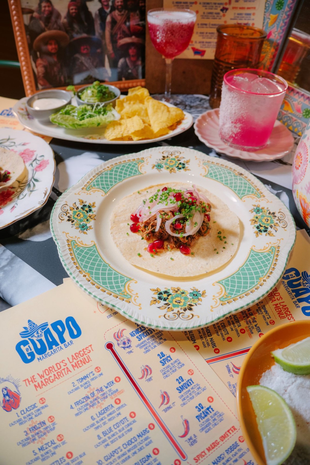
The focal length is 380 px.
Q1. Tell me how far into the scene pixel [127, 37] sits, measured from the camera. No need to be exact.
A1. 61cm

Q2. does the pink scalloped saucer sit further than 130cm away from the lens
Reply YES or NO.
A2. NO

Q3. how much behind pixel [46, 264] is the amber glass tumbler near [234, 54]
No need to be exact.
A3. 17cm

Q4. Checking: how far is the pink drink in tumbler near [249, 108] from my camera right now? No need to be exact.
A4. 49cm

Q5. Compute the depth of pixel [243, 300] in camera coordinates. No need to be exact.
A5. 36cm

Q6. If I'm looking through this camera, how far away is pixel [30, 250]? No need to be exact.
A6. 42cm

